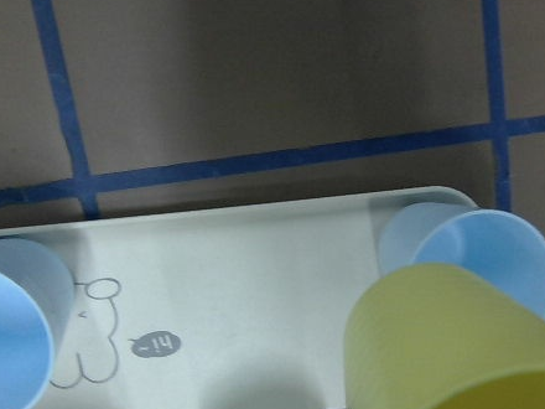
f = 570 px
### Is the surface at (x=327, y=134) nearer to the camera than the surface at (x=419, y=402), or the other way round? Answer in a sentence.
The surface at (x=419, y=402) is the nearer one.

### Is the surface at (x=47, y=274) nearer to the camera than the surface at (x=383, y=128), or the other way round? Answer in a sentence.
The surface at (x=47, y=274) is the nearer one.

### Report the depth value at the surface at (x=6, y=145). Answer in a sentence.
The depth is 31.5 cm.

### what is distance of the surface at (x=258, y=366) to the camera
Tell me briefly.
About 34.5 cm.

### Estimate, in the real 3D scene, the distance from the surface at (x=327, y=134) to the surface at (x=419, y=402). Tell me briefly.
Best guess: 22.5 cm.

